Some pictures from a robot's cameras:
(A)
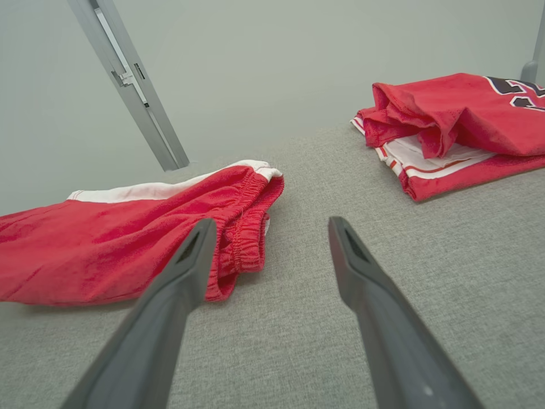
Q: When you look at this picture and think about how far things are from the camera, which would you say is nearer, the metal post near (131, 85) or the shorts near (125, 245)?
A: the shorts
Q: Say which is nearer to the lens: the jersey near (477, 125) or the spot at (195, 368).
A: the spot at (195, 368)
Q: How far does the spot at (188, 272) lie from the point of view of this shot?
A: 8.1cm
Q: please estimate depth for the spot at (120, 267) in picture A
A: 21.5cm
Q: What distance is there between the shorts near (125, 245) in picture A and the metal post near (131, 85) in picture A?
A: 55.9cm
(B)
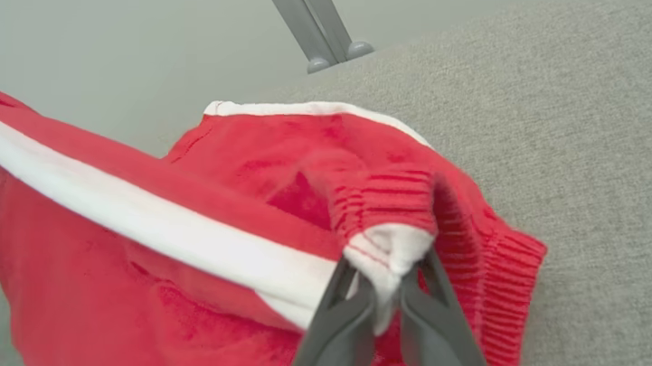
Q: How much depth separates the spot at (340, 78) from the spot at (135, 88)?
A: 45.2cm
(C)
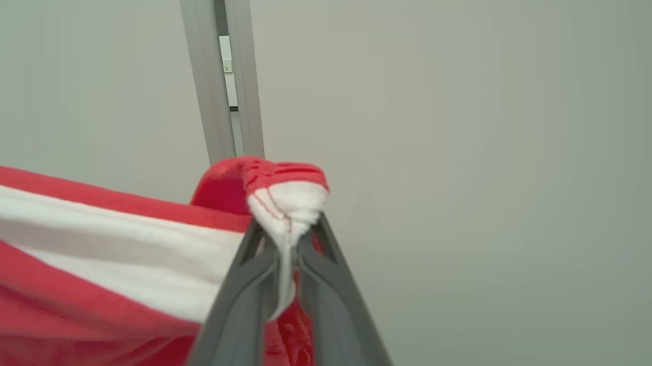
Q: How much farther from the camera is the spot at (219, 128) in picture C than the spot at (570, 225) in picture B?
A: 32.3cm
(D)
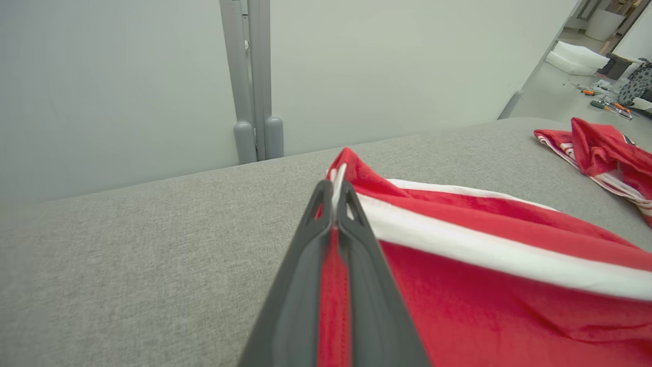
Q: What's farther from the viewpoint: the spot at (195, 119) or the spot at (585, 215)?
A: the spot at (195, 119)
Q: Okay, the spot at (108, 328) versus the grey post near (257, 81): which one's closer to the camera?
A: the spot at (108, 328)
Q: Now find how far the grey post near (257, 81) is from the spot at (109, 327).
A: 45.0cm
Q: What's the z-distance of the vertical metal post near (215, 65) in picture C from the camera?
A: 45.1cm
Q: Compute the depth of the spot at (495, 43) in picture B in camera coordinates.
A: 27.8cm
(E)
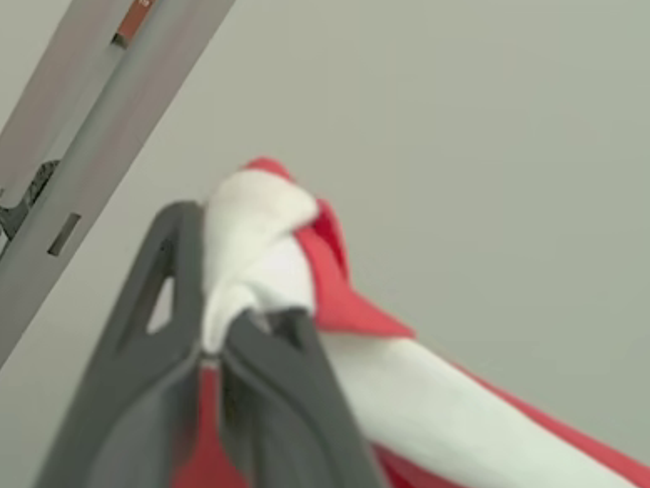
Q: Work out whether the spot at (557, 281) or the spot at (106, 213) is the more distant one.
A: the spot at (557, 281)
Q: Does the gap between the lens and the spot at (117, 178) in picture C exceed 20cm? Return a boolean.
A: true
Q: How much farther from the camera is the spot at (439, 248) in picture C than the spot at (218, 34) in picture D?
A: 12.7cm
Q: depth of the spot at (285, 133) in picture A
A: 75.4cm
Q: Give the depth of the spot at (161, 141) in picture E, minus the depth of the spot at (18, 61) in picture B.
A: -30.5cm
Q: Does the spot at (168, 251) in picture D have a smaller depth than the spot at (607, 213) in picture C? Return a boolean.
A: true
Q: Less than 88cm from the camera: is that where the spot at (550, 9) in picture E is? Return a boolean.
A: true
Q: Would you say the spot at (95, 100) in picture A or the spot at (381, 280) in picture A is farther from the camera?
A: the spot at (95, 100) in picture A
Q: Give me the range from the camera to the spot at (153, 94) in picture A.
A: 65.3cm
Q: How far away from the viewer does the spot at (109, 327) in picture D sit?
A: 14.5cm
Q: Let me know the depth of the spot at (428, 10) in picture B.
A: 63.0cm
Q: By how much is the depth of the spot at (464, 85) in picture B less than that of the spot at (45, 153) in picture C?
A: 26.1cm
